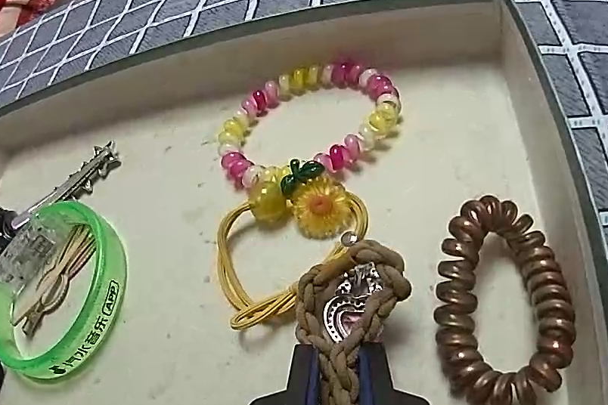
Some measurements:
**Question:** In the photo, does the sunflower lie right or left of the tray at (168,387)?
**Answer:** Right

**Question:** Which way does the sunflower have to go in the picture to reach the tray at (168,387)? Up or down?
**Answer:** Down

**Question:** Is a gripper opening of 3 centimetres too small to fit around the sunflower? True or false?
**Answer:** False

